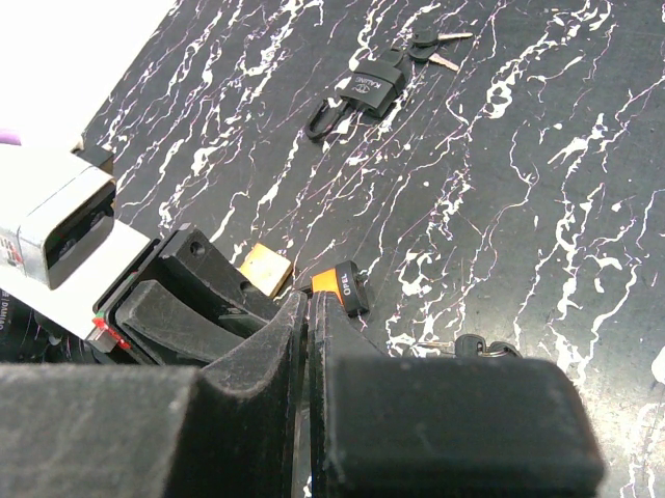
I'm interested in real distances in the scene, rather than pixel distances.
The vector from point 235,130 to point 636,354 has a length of 46.1 centimetres.
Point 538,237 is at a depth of 33.6 centimetres.
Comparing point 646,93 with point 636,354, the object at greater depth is point 646,93.
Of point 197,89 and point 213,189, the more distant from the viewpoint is point 197,89.
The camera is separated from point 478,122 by 39.3 centimetres.
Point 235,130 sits 50.8 centimetres from the camera.
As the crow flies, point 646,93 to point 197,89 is 51.4 centimetres.
